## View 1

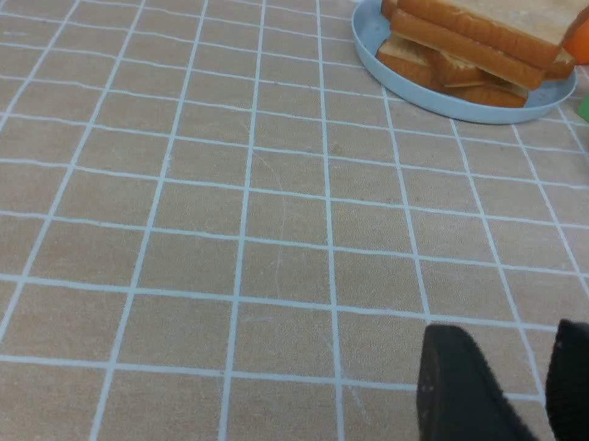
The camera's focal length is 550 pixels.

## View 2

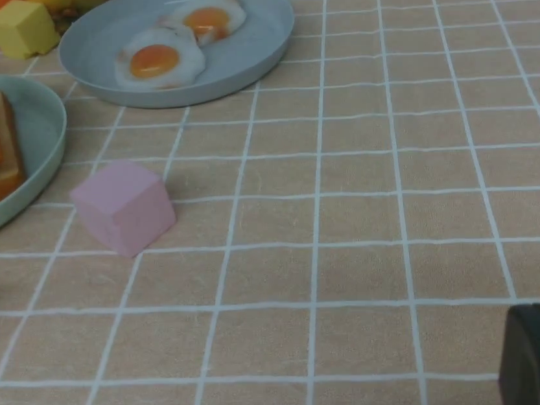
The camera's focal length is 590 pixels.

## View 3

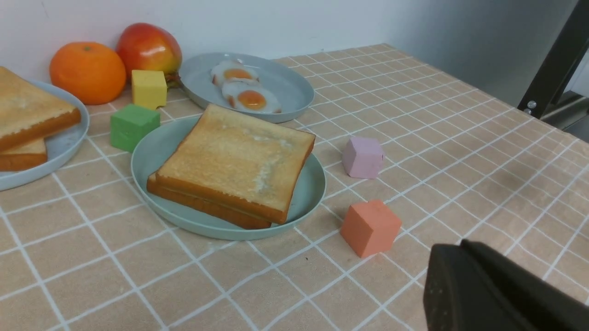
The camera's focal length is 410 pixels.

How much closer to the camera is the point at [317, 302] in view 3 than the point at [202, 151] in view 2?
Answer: 7.6 centimetres
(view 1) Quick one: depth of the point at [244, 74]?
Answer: 39.5 centimetres
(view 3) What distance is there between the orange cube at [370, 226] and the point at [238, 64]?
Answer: 38.0 centimetres
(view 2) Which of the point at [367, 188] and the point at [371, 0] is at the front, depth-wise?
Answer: the point at [367, 188]
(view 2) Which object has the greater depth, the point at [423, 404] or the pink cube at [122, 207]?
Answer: the pink cube at [122, 207]
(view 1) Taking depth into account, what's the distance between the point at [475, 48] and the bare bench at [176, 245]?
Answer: 24.7 centimetres
